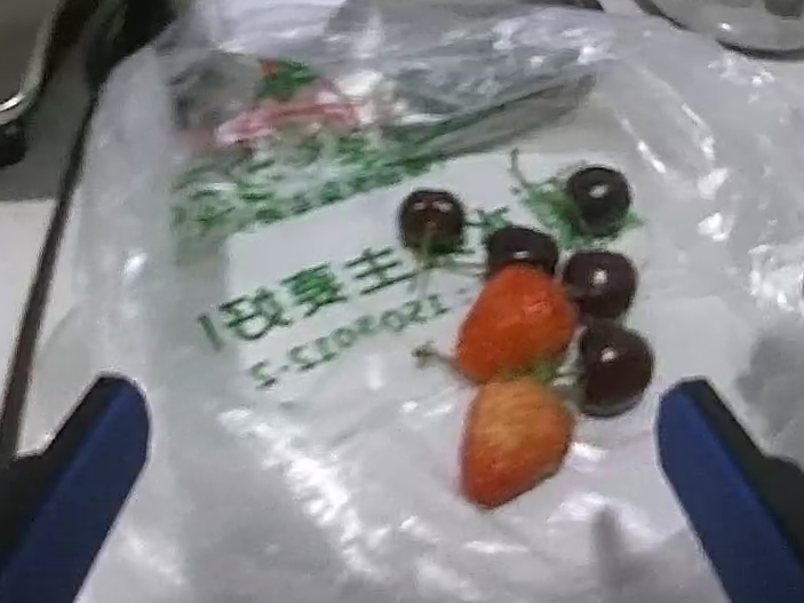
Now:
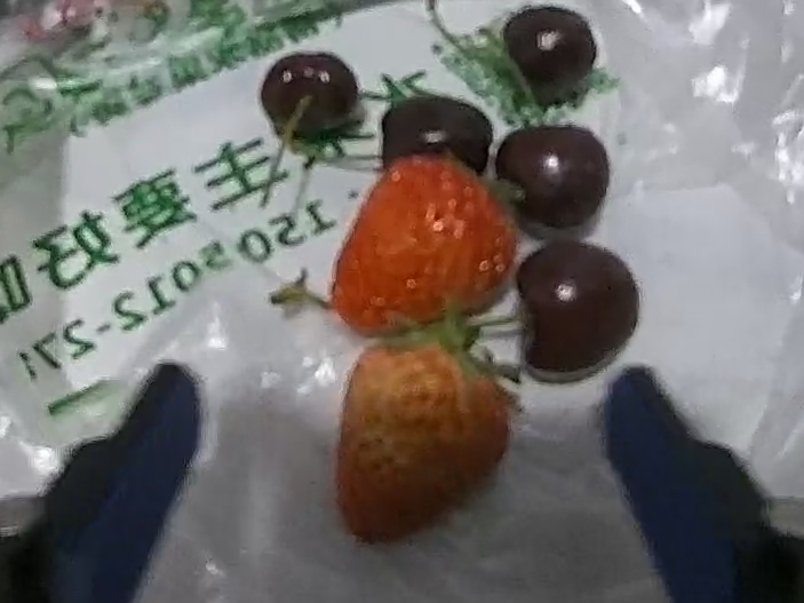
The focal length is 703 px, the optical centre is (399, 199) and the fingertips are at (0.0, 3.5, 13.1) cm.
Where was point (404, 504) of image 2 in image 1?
[507, 481]
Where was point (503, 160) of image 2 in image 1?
[568, 272]
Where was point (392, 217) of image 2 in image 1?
[503, 303]
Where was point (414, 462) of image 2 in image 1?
[519, 448]
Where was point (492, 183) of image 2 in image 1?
[560, 286]
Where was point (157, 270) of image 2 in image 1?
[322, 332]
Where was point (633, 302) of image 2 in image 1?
[650, 366]
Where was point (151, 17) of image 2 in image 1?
[309, 148]
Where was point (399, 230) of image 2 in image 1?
[508, 311]
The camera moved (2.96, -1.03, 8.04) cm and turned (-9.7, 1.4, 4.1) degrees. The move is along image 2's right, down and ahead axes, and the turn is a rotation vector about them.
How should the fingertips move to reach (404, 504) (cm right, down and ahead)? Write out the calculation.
Same point in image 1: (507, 481)
Lens distortion: significant, but it mostly cancels in the depth
Corrected for the turn = (507, 481) rotated by (9.7, -1.4, -4.1) degrees = (499, 343)
Parallax in y = 343 - 504 = -161 px
Pixels from centre = 343 - 199 = 144 px
Depth = (focal length * move down - pixels from centre * move ahead) / parallax = (703 * (-1.03) - 144 * 8.04) / (-161) = (-724.09 - 1157.76) / (-161) = -1881.85 / (-161) = 11.7 cm
Right of the camera: about 0.1 cm
Down from the camera: about 5.4 cm
Offset = (right, down, depth) - fingertips = (0.1, 5.4, 11.7) - (0.0, 3.5, 13.1) = (0.1, 1.9, -1.4) cm
Between the fingers? maybe
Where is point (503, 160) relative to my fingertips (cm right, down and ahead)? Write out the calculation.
Same point in image 1: (568, 272)
Lens distortion: too large to triangulate
Estimated depth: about 16.3 cm
Right of the camera = (x - centre x) * depth / focal length = (503 - 399) * 16.3 / 703 = 2.4 cm
Down from the camera = (y - centre y) * depth / focal length = (160 - 199) * 16.3 / 703 = -0.9 cm
Offset = (right, down, depth) - fingertips = (2.4, -0.9, 16.3) - (0.0, 3.5, 13.1) = (2.4, -4.4, 3.2) cm
Between the fingers? no
